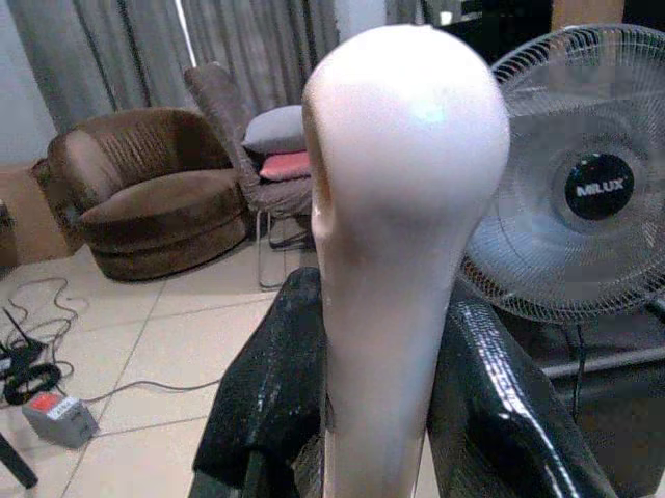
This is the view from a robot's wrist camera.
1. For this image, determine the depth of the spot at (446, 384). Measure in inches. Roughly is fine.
3
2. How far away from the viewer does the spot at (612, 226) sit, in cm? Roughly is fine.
67
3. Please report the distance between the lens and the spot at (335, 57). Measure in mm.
64
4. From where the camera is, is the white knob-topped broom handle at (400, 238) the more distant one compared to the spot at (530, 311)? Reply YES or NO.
NO
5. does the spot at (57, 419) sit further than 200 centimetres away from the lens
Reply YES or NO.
NO
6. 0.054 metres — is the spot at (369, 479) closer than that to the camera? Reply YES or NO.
NO
